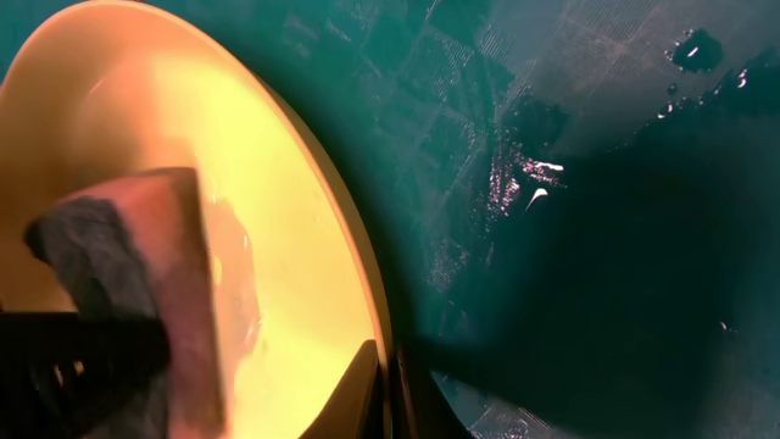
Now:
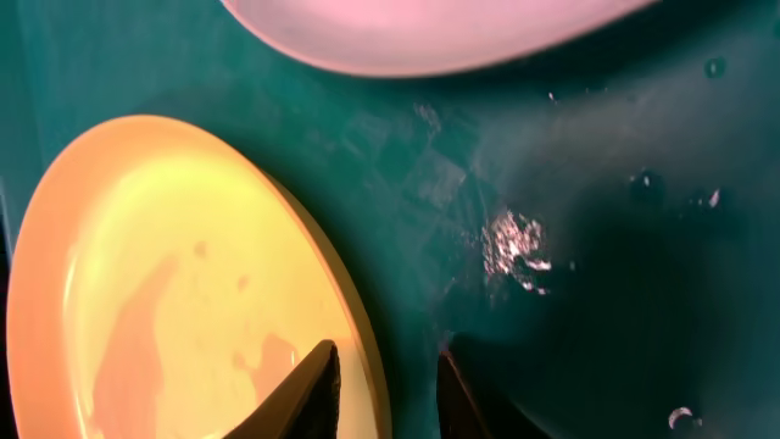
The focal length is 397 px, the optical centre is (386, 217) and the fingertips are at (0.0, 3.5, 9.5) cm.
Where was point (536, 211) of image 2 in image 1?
[556, 94]
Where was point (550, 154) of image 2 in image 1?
[577, 19]
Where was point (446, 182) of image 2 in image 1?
[448, 64]
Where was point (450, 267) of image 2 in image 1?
[451, 167]
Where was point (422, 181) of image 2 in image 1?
[420, 64]
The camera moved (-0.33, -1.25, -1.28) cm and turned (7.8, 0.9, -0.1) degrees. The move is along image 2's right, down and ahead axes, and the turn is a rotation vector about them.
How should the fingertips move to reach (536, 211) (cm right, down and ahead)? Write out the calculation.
Match in image 1: (556, 94)
Lens distortion: small
Corrected for the turn = (556, 94) rotated by (-7.8, -0.9, 0.1) degrees = (544, 152)
Parallax in y = 152 − 211 = -59 px
Pixels from centre = 152 − 217 = -65 px
Depth = (focal length × move down − pixels from centre × move ahead) / parallax = (397 × (-1.25) − (-65) × (-1.28)) / (-59) = (-496.25 − 83.2) / (-59) = -579.45 / (-59) = 9.8 cm
Right of the camera = (x − centre x) × depth / focal length = (536 − 386) × 9.8 / 397 = 3.7 cm
Down from the camera = (y − centre y) × depth / focal length = (211 − 217) × 9.8 / 397 = -0.1 cm
From the fingertips = (right, down, depth) − fingertips = (3.7, -0.1, 9.8) − (0.0, 3.5, 9.5) = (3.7, -3.6, 0.3) cm
Between the fingers? no
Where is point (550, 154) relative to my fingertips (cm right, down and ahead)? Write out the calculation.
Match in image 1: (577, 19)
Lens distortion: small
Corrected for the turn = (577, 19) rotated by (-7.8, -0.9, 0.1) degrees = (559, 84)
Parallax in y = 84 − 154 = -70 px
Pixels from centre = 84 − 217 = -133 px
Depth = (focal length × move down − pixels from centre × move ahead) / parallax = (397 × (-1.25) − (-133) × (-1.28)) / (-70) = (-496.25 − 170.24) / (-70) = -666.49 / (-70) = 9.5 cm
Right of the camera = (x − centre x) × depth / focal length = (550 − 386) × 9.5 / 397 = 3.9 cm
Down from the camera = (y − centre y) × depth / focal length = (154 − 217) × 9.5 / 397 = -1.5 cm
From the fingertips = (right, down, depth) − fingertips = (3.9, -1.5, 9.5) − (0.0, 3.5, 9.5) = (3.9, -5.0, 0.0) cm
Between the fingers? no
